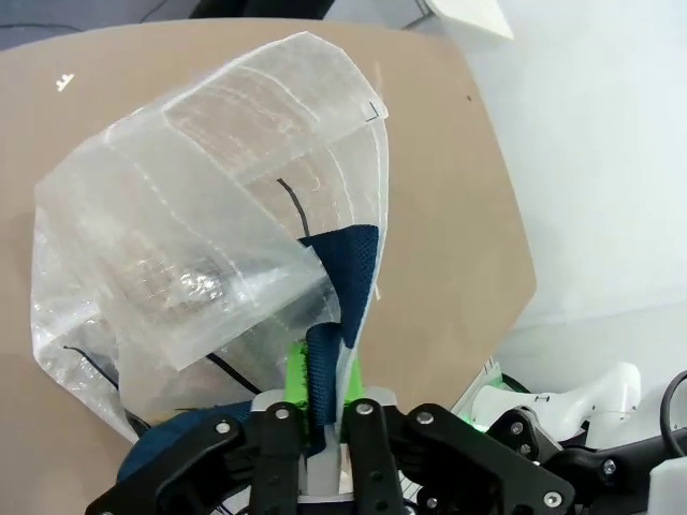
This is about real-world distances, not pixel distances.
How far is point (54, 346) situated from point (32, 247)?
0.078 metres

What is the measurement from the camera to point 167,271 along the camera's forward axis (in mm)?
136

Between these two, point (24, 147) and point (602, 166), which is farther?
point (602, 166)

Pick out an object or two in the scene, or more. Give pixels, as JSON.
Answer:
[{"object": "handle strip", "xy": [341, 291]}]

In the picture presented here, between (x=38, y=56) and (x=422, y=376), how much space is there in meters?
0.573

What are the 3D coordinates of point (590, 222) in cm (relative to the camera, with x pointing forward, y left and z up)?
(110.2, -81.9, 13.4)

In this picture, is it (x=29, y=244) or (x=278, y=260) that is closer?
(x=278, y=260)

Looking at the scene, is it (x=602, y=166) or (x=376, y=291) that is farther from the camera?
(x=602, y=166)

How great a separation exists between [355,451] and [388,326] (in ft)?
1.284

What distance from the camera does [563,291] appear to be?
1.238 metres

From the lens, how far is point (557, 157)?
3.737 feet

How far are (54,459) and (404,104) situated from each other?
0.608 metres

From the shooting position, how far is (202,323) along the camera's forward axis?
5.44 inches

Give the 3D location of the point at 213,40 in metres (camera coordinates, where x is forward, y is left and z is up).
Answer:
(0.350, 0.138, 0.237)

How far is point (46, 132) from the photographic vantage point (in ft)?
0.792

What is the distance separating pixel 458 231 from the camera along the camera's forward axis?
60.6 cm

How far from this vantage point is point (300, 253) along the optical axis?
141 millimetres

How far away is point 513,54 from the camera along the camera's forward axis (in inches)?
44.81
